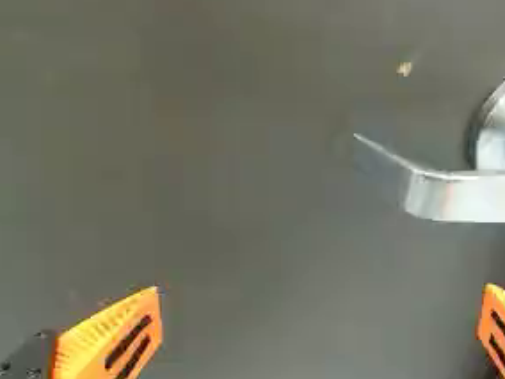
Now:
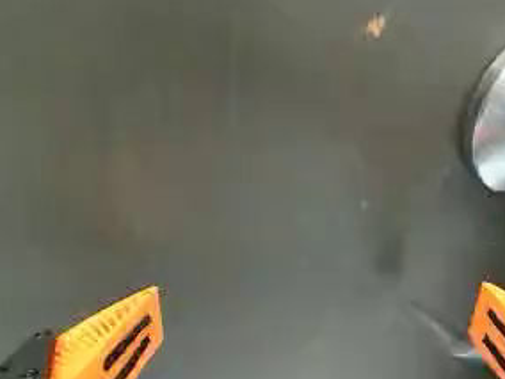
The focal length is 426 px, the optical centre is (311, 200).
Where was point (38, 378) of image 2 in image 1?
on the gripper
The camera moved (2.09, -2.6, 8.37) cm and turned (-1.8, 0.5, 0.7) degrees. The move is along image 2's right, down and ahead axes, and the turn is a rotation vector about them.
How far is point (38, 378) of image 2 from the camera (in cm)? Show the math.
In image 1: it moves with the camera, so can't triangulate
Depth ≈ 11.5 cm
